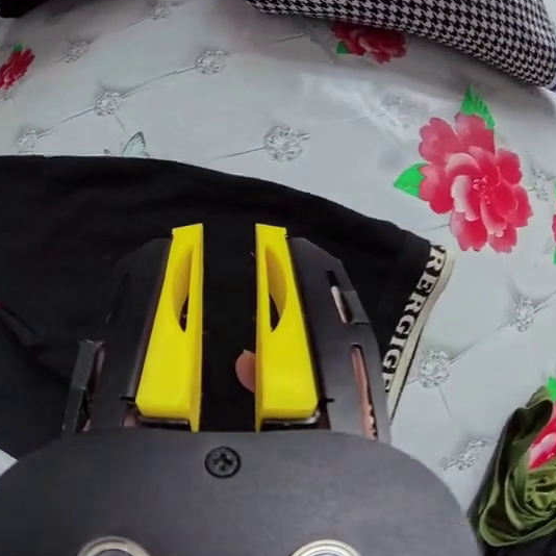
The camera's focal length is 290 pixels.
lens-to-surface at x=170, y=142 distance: 0.233 m
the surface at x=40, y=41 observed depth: 0.229 m
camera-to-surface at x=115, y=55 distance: 0.233 m
